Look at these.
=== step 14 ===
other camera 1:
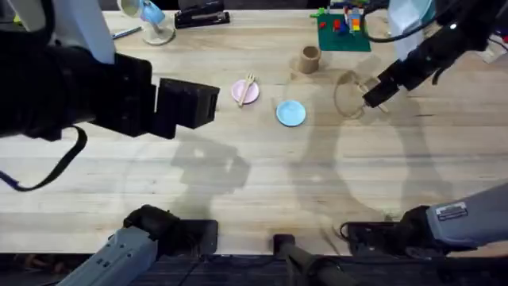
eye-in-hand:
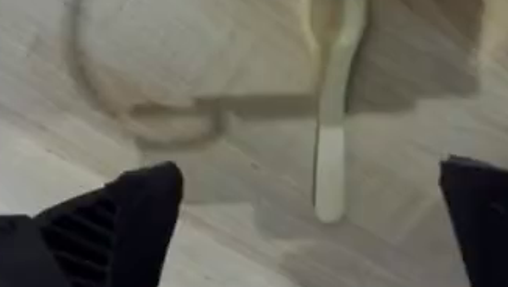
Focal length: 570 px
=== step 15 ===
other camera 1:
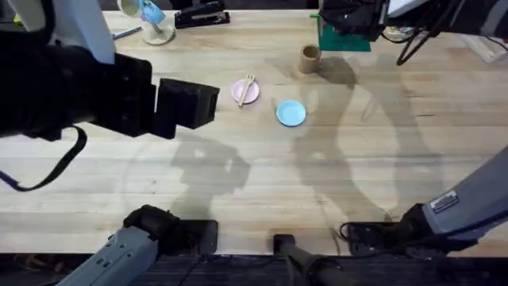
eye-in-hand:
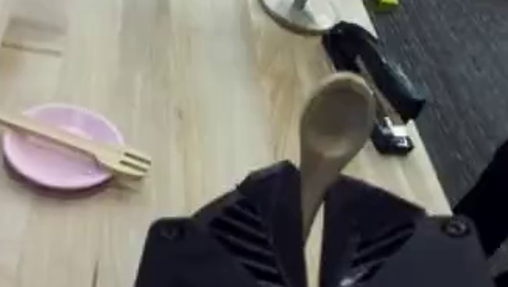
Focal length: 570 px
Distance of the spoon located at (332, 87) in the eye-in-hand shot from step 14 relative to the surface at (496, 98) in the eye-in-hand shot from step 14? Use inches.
2.8
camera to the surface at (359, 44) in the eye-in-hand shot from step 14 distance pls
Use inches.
8.9
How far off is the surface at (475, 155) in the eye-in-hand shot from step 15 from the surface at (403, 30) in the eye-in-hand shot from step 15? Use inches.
32.5
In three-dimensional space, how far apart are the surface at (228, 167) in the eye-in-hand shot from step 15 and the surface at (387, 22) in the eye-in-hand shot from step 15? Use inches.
97.1
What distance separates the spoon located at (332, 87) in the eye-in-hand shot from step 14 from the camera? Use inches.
9.0
